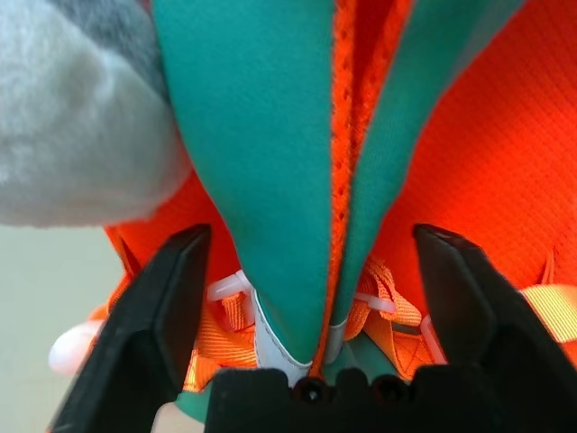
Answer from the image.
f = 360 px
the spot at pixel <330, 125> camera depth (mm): 78
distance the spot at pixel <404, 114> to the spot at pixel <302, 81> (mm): 25
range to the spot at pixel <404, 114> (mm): 80
